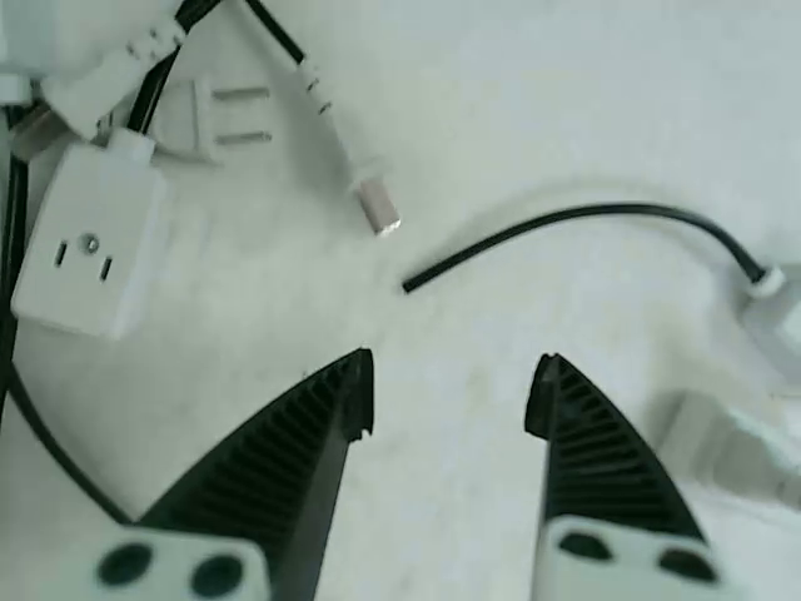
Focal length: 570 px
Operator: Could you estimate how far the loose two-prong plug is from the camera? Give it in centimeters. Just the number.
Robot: 17.5
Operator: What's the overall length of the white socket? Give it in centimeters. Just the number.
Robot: 5.9
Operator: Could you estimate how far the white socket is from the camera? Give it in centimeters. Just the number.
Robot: 15.9
